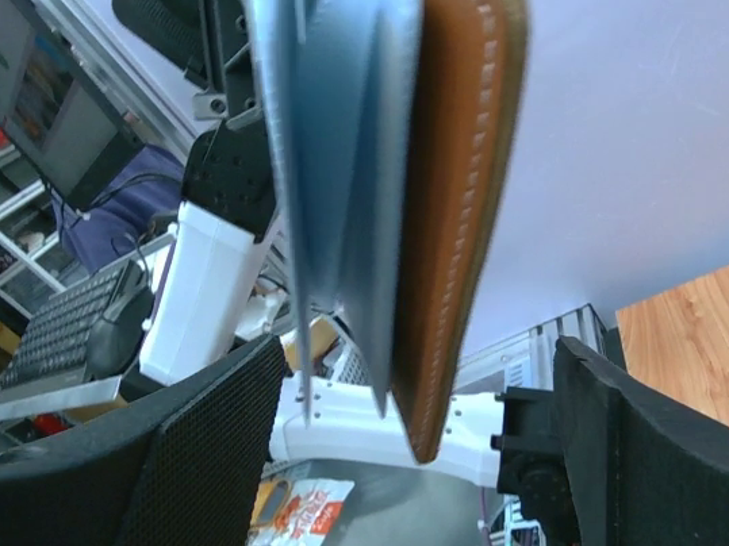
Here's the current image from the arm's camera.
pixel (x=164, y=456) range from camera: 9 cm.
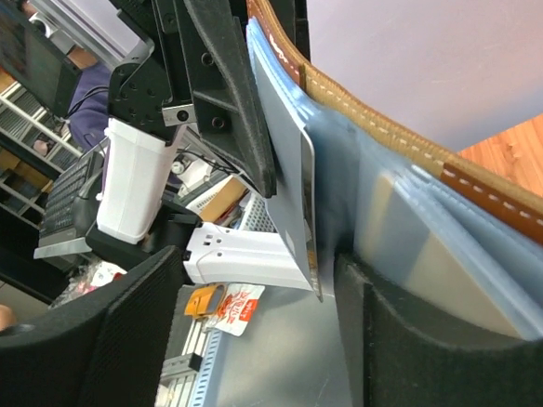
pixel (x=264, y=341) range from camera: 69 cm.
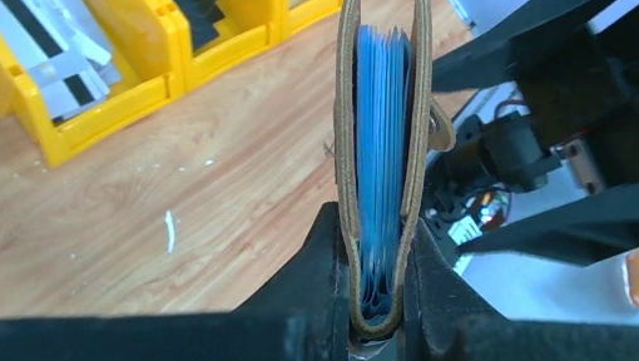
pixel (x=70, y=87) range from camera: 43 cm.
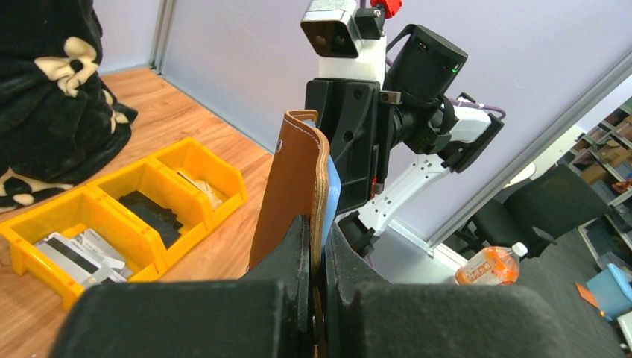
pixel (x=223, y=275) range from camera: 59 cm.
